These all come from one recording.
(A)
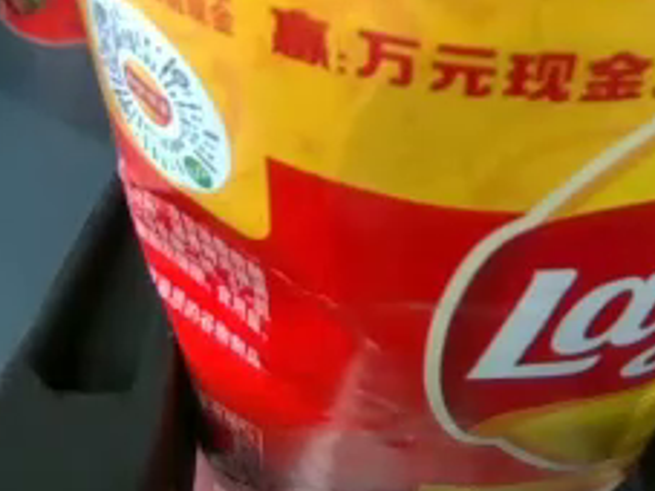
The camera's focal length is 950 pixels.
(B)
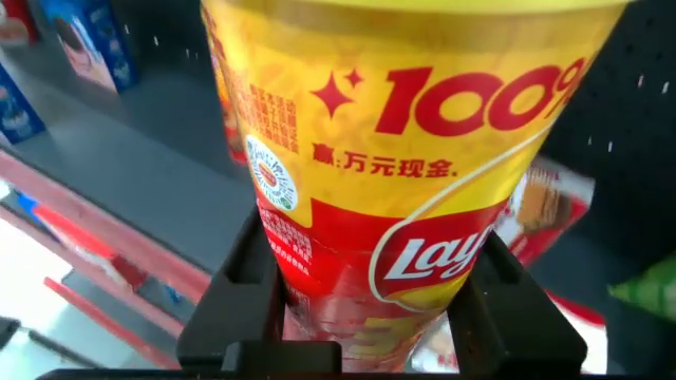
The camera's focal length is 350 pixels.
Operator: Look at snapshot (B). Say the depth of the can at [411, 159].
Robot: 2.0 inches
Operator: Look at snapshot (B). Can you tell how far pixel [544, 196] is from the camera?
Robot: 13.5 inches
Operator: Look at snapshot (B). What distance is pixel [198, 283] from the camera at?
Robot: 15.7 inches
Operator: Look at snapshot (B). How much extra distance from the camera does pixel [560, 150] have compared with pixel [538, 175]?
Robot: 3.0 inches
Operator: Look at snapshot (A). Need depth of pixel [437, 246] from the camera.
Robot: 2.4 inches
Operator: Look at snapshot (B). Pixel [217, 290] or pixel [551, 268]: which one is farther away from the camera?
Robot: pixel [551, 268]
